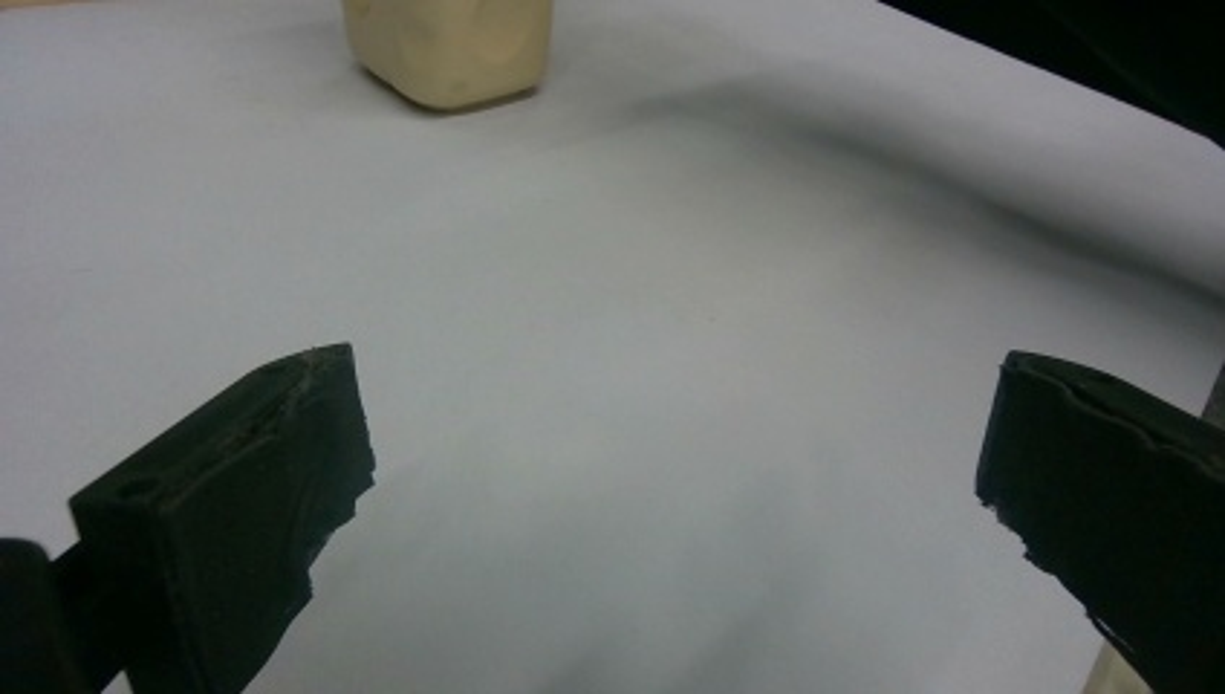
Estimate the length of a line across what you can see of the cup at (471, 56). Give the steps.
Actual size ≈ 9.5 cm
Edges: (353, 56), (547, 56)
Apparent size = 547 - 353 = 194 px
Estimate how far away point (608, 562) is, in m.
0.160
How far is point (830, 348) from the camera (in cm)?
23.0
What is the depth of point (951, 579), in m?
0.172
